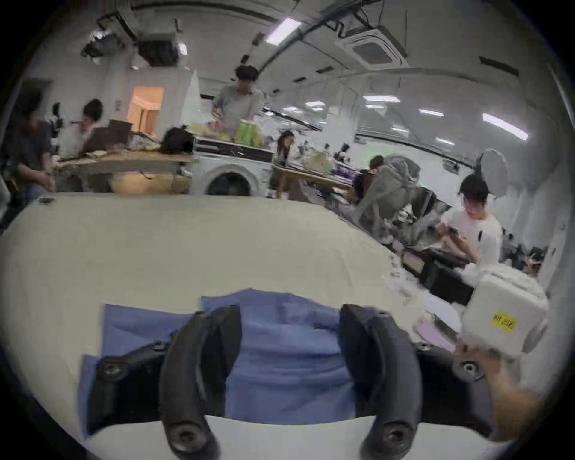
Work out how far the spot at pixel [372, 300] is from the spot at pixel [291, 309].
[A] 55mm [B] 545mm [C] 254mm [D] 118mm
C

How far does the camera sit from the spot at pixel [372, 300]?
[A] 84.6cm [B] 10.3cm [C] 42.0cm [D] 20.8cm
C

